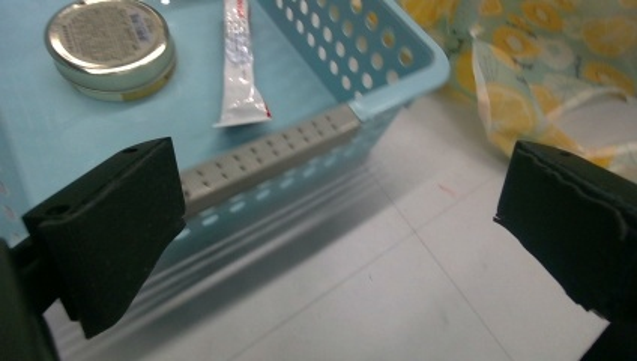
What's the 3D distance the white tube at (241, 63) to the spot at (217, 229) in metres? 0.108
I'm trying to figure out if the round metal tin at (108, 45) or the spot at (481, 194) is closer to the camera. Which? round metal tin at (108, 45)
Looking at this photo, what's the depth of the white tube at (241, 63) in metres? 0.213
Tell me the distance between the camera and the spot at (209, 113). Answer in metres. 0.215
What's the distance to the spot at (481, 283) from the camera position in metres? 0.199
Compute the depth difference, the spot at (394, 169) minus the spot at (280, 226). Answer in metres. 0.033
